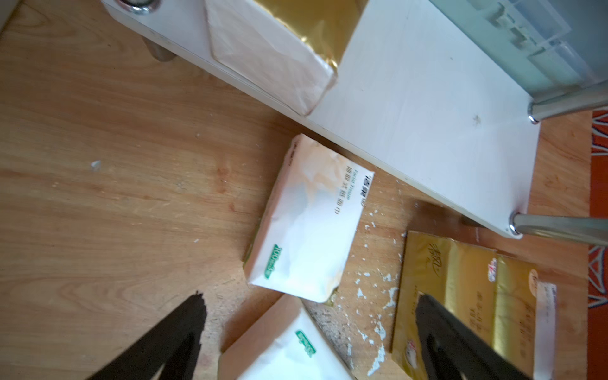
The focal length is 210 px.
Operator: Distance of pixel (437, 57) from the lens (metres)? Answer in a sentence.
Robot: In camera coordinates, pixel (437, 57) has a depth of 0.250 m.
Operator: What's the distance to the shelf at (405, 114) from the camera position (metres)? Answer in a sentence.
Robot: The shelf at (405, 114) sits 0.229 m from the camera.
Operator: Guess how far pixel (129, 190) is from the lens. [metres] Answer in a sentence.
Robot: The distance between the lens and pixel (129, 190) is 0.195 m.
Operator: When you look at this photo, can you tell me which of the two, pixel (485, 60) or pixel (136, 289), is positioned farther away from the camera that took it? Answer in a sentence.
Robot: Depth comparison of pixel (485, 60) and pixel (136, 289): the farther is pixel (485, 60).
Operator: How far apart are the shelf at (405, 114) and pixel (69, 130) in real space, point to point (metres)? Tell me briefly.
Robot: Straight-line distance, the shelf at (405, 114) to pixel (69, 130): 0.315 m.
Operator: What distance is pixel (257, 195) from the camera at (metres)? Answer in a sentence.
Robot: The camera is separated from pixel (257, 195) by 0.234 m.
